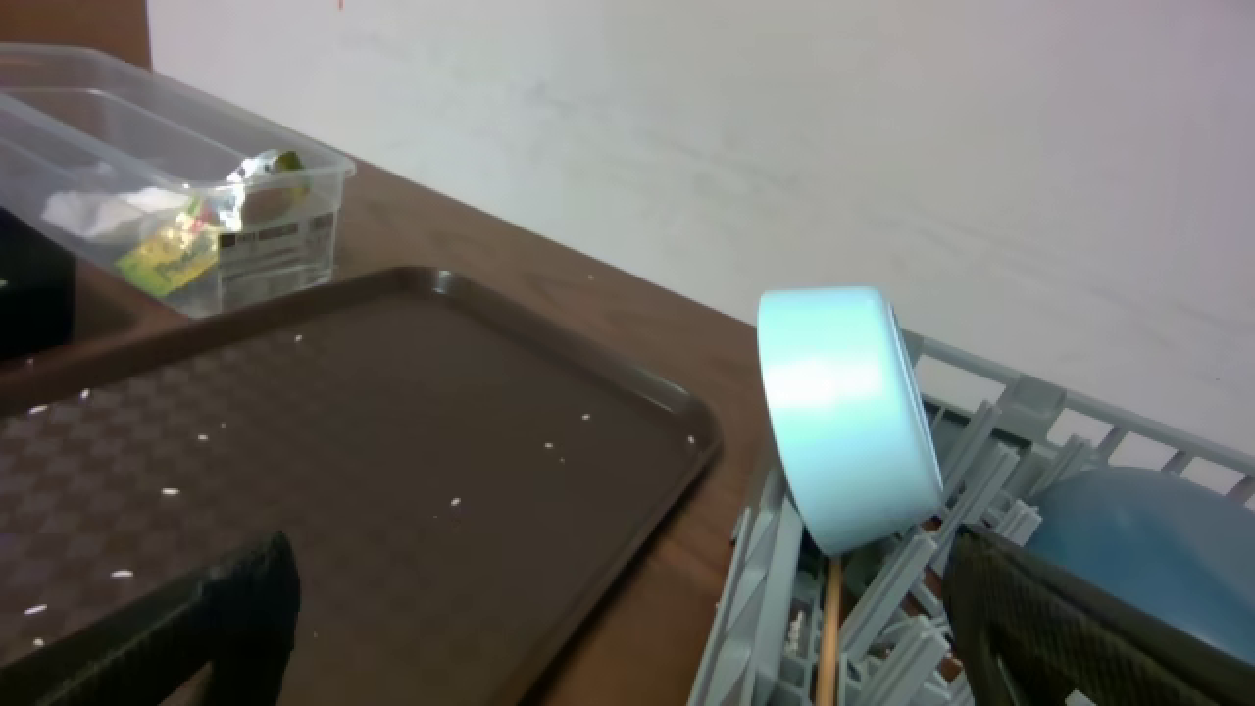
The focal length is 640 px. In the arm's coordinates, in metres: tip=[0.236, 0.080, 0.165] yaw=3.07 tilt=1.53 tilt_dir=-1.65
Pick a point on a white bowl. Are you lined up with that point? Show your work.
White bowl: at (838, 375)
Going straight down, the gripper lands: below the picture
Error right in the picture: about 0.084 m
Error up in the picture: about 0.136 m
Picture right, in the arm's axes = (cos(yaw), sin(yaw)) = (cos(3.07), sin(3.07)) = (-0.997, 0.072)
Picture up, in the arm's axes = (-sin(yaw), cos(yaw)) = (-0.072, -0.997)
Move = error right * picture right + error up * picture up = 0.084 * (-0.997, 0.072) + 0.136 * (-0.072, -0.997) = (-0.094, -0.130) m
Goal = tip + move = (0.236, 0.080) + (-0.094, -0.130) = (0.142, -0.050) m
Distance to move = sqrt((-0.094)^2 + (-0.130)^2) = 0.160 m
Lined up (within 0.02 m)? 0.160 >= 0.02, so no
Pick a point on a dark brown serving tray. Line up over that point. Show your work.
Dark brown serving tray: at (377, 414)
Going straight down, the gripper lands: below the picture
Error right in the picture: about -0.116 m
Error up in the picture: about 0.248 m
Picture right, in the arm's axes = (cos(yaw), sin(yaw)) = (cos(3.07), sin(3.07)) = (-0.997, 0.072)
Picture up, in the arm's axes = (-sin(yaw), cos(yaw)) = (-0.072, -0.997)
Move = error right * picture right + error up * picture up = -0.116 * (-0.997, 0.072) + 0.248 * (-0.072, -0.997) = (0.098, -0.256) m
Goal = tip + move = (0.236, 0.080) + (0.098, -0.256) = (0.334, -0.176) m
Distance to move = sqrt(0.098^2 + (-0.256)^2) = 0.274 m
Lined up before the move (within 0.02 m)? 0.274 >= 0.02, so no
